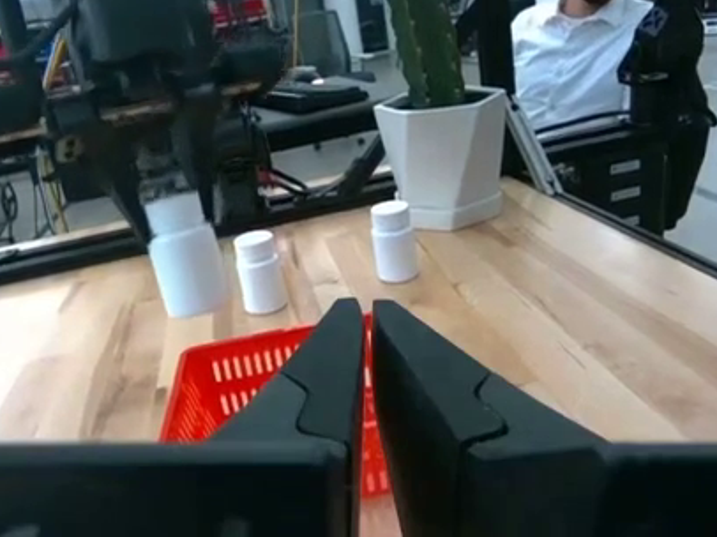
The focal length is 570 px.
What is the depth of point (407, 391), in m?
0.077
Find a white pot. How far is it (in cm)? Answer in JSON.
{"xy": [444, 142], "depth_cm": 59.7}
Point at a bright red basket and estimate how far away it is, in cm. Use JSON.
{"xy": [228, 385], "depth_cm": 32.6}
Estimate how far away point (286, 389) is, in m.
0.069
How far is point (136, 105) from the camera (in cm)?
30.1
